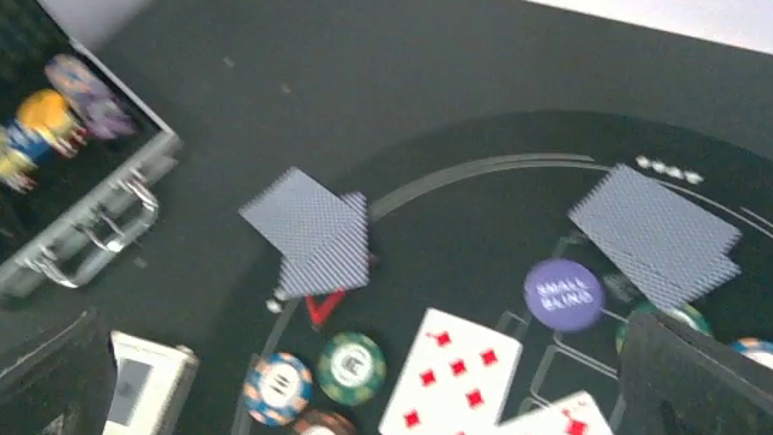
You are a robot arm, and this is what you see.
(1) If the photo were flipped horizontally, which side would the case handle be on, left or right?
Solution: Right.
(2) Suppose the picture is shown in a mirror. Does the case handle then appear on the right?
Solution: Yes.
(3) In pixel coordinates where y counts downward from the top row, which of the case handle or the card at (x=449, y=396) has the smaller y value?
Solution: The case handle.
